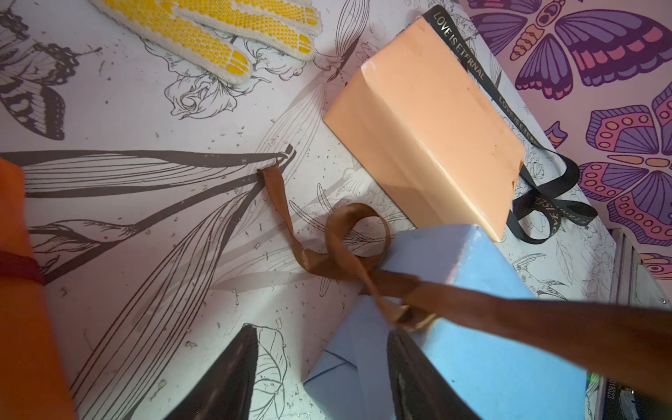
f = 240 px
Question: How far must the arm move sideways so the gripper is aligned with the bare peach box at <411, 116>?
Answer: right: 6.6 centimetres

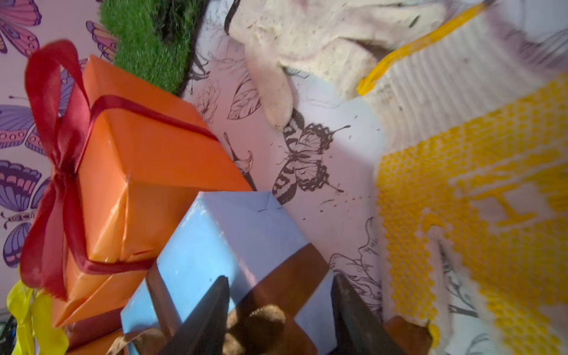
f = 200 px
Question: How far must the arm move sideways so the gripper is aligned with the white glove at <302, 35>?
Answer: right: 2.0 centimetres

